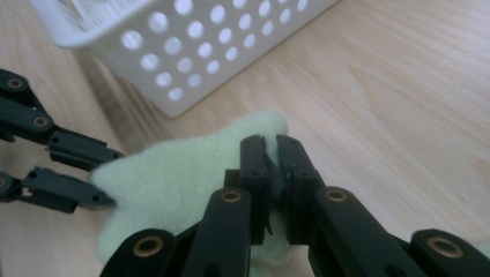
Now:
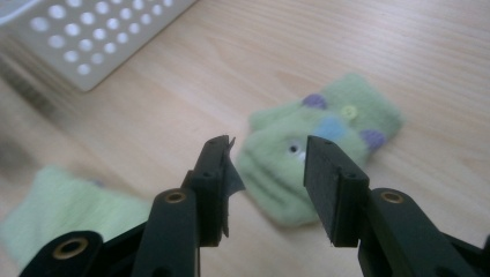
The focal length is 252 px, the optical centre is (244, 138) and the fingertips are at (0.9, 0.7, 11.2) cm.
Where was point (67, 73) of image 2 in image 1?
[155, 99]
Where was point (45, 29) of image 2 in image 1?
[138, 46]
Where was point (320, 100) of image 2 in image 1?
out of view
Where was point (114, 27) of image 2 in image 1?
[226, 40]
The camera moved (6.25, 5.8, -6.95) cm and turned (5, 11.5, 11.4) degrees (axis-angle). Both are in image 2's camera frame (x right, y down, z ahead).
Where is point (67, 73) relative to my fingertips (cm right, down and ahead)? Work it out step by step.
In image 1: (155, 99)
Lens distortion: small
Corrected for the turn = (155, 99) rotated by (-5, -11.5, -11.4) degrees = (90, 144)
Disparity in y = 144 - 73 = 71 px
Pixels from centre = 144 - 138 = 6 px
Depth = (focal length * move down - pixels from centre * move ahead) / disparity = (252 * 5.8 - 6 * (-6.95)) / 71 = (1461.6 - (-41.7)) / 71 = 1503.3 / 71 = 21.2 cm
Right of the camera: about -15.1 cm
Down from the camera: about -5.5 cm
From the fingertips = (right, down, depth) - fingertips = (-15.1, -5.5, 21.2) - (0.9, 0.7, 11.2) = (-16.0, -6.2, 10.0) cm
Between the fingers? no
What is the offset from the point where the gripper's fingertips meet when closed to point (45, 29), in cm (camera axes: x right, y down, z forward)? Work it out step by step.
In image 1: (138, 46)
Lens distortion: small
Corrected for the turn = (138, 46) rotated by (-5, -11.5, -11.4) degrees = (60, 91)
Disparity in y = 91 - 29 = 62 px
Pixels from centre = 91 - 138 = -47 px
Depth = (focal length * move down - pixels from centre * move ahead) / disparity = (252 * 5.8 - (-47) * (-6.95)) / 62 = (1461.6 - 326.65) / 62 = 1134.95 / 62 = 18.3 cm
Right of the camera: about -14.6 cm
Down from the camera: about -8.0 cm
From the fingertips = (right, down, depth) - fingertips = (-14.6, -8.0, 18.3) - (0.9, 0.7, 11.2) = (-15.5, -8.7, 7.1) cm
Between the fingers? no
